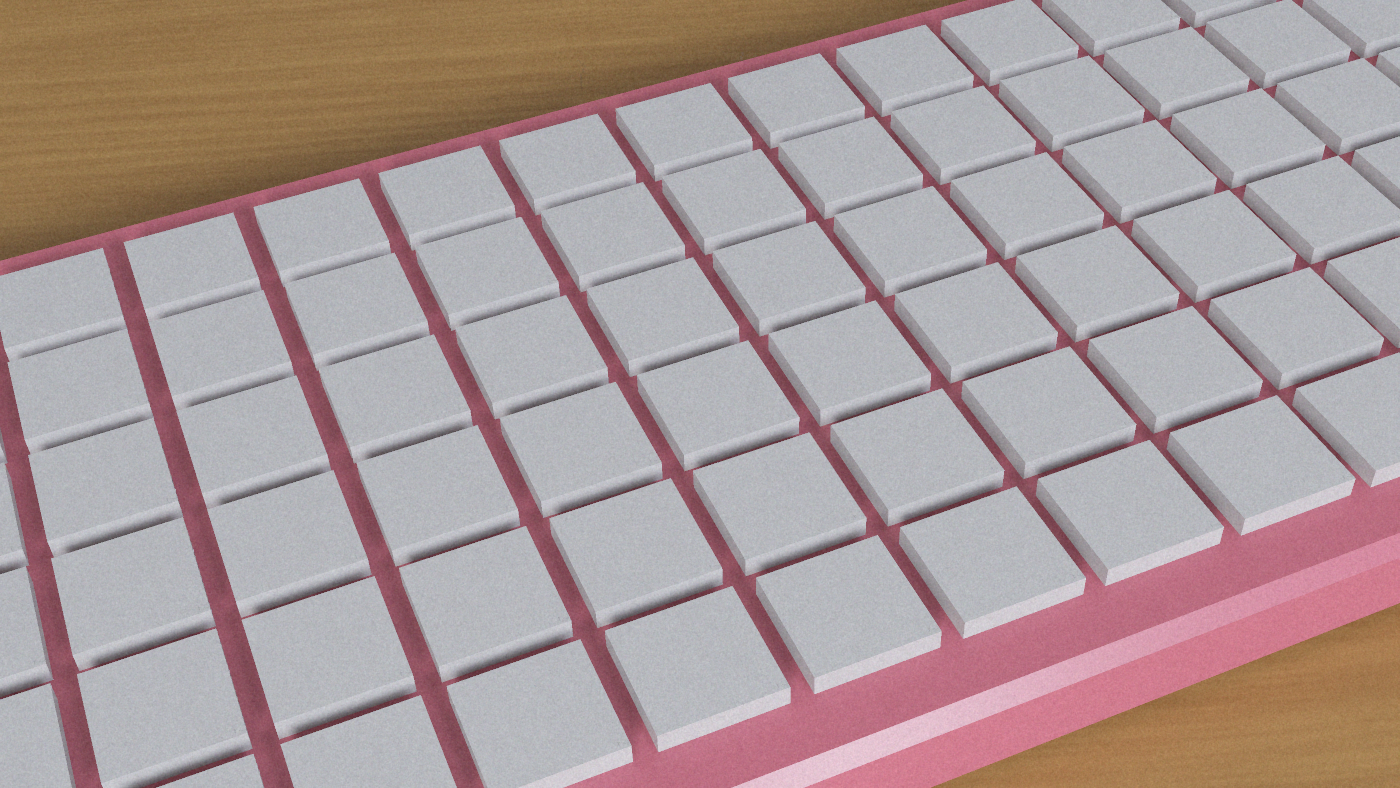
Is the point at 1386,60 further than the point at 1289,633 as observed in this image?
Yes

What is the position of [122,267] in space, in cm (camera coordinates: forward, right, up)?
(26.5, -8.3, 1.8)

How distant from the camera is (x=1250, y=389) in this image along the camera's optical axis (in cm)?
23.6

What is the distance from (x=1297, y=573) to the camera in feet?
0.712

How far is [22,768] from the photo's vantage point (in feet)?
0.654

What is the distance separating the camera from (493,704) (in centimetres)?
20.3

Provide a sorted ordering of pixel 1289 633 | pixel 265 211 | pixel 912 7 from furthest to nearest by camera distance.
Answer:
pixel 912 7 → pixel 265 211 → pixel 1289 633

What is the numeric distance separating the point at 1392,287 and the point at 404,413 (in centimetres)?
13.4

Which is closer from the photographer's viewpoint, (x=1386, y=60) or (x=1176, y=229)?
(x=1176, y=229)

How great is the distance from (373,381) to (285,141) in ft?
0.274

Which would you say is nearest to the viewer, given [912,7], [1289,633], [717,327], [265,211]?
[1289,633]

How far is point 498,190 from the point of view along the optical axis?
27.0cm

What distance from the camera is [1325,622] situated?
0.224m

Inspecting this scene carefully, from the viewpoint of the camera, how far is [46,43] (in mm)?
333

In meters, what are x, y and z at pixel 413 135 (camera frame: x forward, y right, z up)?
(0.309, -0.048, 0.044)

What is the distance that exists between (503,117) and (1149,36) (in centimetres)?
10.8

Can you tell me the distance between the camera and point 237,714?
20.3 cm

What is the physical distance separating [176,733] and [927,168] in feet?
0.450

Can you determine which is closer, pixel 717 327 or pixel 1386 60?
pixel 717 327

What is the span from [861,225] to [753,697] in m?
0.084

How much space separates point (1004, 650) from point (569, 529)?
0.054 meters

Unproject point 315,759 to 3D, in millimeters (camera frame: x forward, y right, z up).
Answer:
(199, -42, -40)

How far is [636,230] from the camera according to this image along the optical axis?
0.860ft
